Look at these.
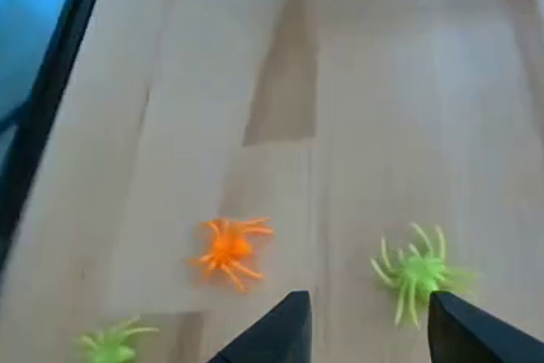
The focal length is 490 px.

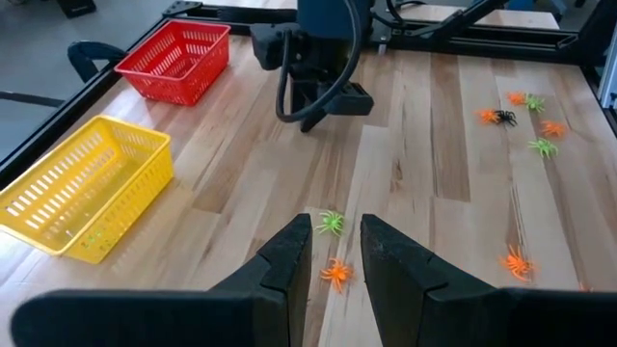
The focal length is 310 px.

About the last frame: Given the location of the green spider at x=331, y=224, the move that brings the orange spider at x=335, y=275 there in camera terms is 0 cm to the left, 4 cm up and 3 cm forward.
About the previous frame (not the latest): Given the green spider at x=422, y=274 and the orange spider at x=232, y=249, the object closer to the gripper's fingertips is the green spider.
